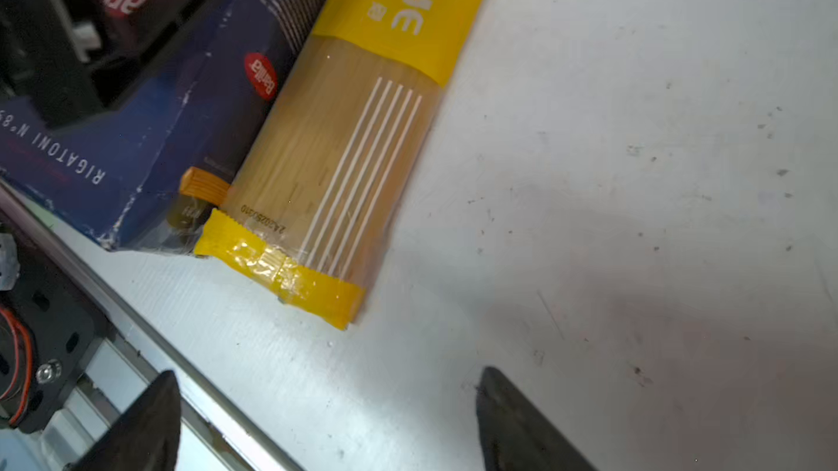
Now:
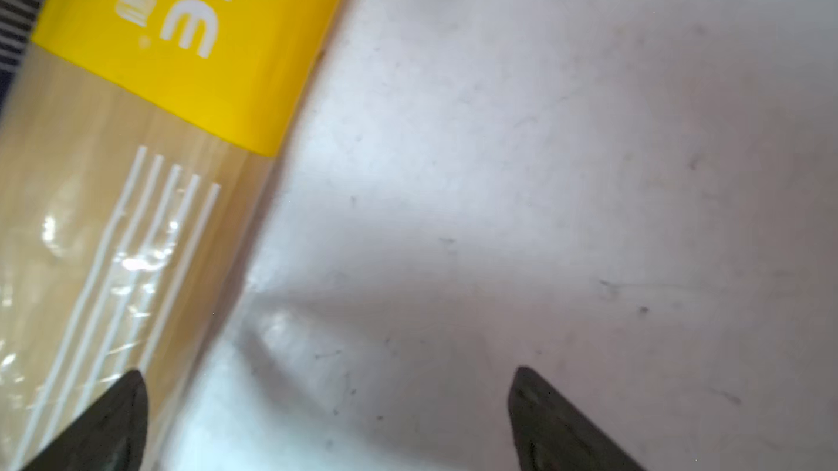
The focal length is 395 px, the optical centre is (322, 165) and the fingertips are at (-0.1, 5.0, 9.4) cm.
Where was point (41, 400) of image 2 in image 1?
[318, 212]
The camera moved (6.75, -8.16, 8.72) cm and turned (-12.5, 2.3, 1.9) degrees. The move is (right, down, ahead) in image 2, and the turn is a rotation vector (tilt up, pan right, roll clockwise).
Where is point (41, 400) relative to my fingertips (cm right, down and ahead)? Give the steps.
In image 1: (318, 212)
Lens distortion: small
Without the rotation = (318, 212) rotated by (12.5, -2.3, -1.9) degrees = (302, 126)
Parallax in y = 126 - 400 = -274 px
Pixels from centre = 126 - 165 = -39 px
Depth = (focal length × move down - pixels from centre × move ahead) / parallax = (395 × (-8.16) - (-39) × 8.72) / (-274) = (-3223.2 - (-340.08)) / (-274) = -2883.12 / (-274) = 10.5 cm
Right of the camera ≈ -7.5 cm
Down from the camera ≈ 5.9 cm
Offset = (right, down, depth) - fingertips = (-7.5, 5.9, 10.5) - (-0.1, 5.0, 9.4) = (-7.4, 0.9, 1.1) cm
Between the fingers? no
